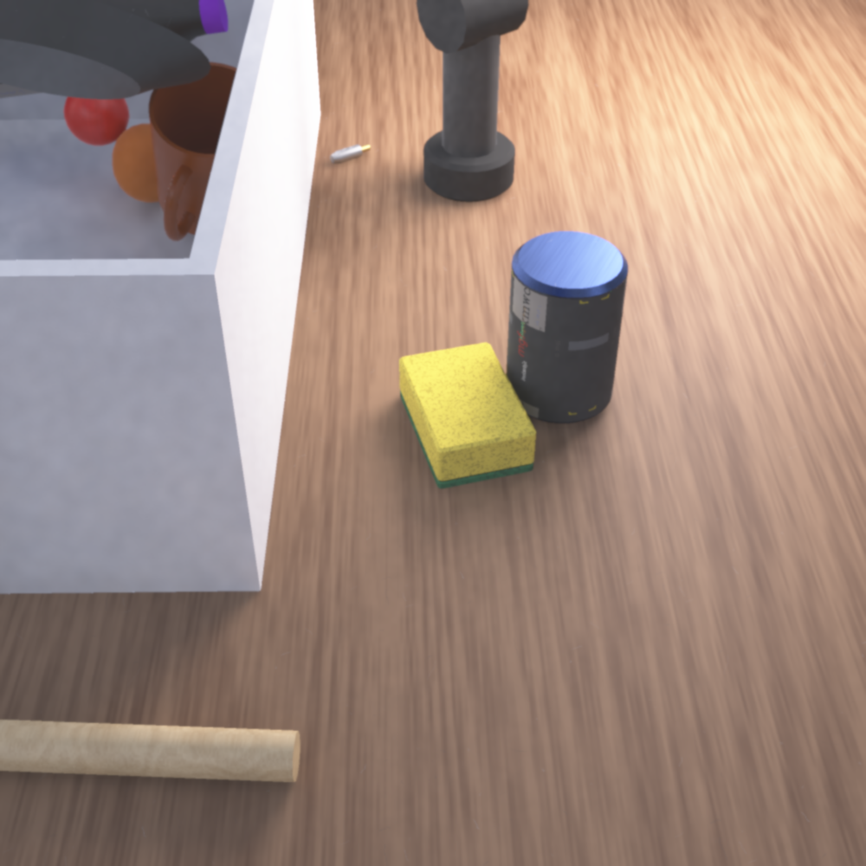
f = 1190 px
Which is closer to where the photo was taken from, the ball at (96, 119) or the point at (206, 407)?
Answer:
The point at (206, 407).
Give me the depth of the sponge at (466, 415). No need to be exact.
Answer:
76cm.
Range to the can at (565, 325)? No need to be exact.
Answer:
75cm.
Between the point at (105, 227) and the point at (40, 759), which is further from where the shot was taken?
Answer:
The point at (105, 227).
Identify the one closer to the camera: the plug at (349, 153) or the point at (36, 565).
Answer:
The point at (36, 565).
